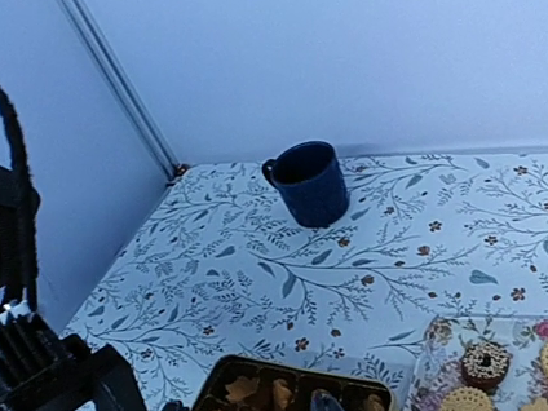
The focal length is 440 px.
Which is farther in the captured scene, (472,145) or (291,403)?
(472,145)

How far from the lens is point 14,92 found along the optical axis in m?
0.617

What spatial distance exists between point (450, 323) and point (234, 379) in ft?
0.723

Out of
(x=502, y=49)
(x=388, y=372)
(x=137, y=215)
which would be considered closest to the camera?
(x=388, y=372)

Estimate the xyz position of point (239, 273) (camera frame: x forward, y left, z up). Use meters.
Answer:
(0.585, 0.046, -0.091)

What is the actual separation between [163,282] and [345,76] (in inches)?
15.72

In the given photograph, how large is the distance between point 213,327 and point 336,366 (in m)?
0.172

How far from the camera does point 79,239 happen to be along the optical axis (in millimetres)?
734

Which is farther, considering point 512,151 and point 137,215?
point 137,215

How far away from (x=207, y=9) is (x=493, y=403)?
0.625 meters

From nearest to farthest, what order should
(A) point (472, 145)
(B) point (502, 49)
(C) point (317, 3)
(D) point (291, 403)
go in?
(D) point (291, 403)
(B) point (502, 49)
(C) point (317, 3)
(A) point (472, 145)

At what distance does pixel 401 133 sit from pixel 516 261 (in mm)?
279

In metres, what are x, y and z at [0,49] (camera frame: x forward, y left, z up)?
(0.588, 0.442, 0.252)

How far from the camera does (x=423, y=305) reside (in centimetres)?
43.9

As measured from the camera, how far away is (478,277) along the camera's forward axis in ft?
1.426

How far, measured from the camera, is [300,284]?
20.82 inches

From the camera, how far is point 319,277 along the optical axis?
526mm

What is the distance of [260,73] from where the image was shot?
2.181 ft

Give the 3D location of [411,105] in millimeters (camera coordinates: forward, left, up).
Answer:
(598, -197, 141)

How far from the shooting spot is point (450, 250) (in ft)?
1.565

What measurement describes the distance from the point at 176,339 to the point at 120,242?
1.127 feet

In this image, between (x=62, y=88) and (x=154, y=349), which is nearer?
(x=154, y=349)

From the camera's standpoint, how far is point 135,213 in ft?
2.772
